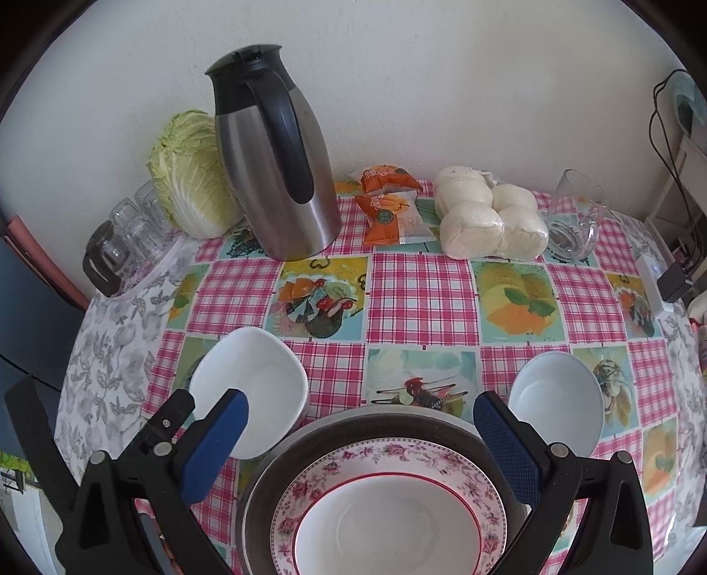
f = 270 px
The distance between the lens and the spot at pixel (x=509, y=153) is 377 mm.
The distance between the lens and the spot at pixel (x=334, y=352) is 287 mm.
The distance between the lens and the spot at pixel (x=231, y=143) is 222 mm.
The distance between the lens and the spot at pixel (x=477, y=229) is 276 mm.
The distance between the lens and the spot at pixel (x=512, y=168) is 402 mm.
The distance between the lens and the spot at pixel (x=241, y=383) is 270 mm.
